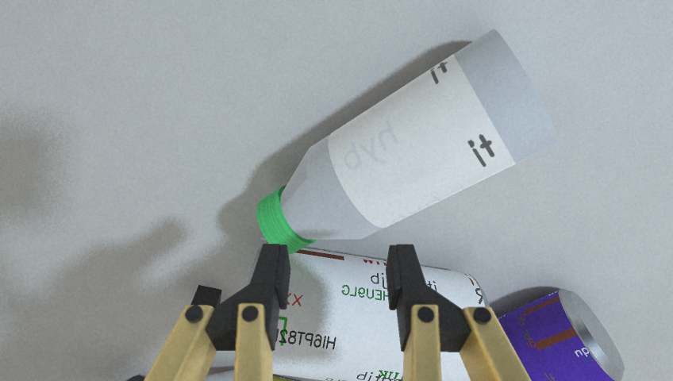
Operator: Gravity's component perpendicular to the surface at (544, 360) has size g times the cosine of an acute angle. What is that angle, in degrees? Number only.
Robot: 50
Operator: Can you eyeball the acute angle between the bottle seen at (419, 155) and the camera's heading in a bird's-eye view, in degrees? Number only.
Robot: 49
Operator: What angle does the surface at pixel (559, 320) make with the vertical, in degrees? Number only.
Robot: 6
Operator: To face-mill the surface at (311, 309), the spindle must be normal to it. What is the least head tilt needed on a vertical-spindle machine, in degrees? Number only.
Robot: 56
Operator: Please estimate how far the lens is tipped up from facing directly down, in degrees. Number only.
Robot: 38
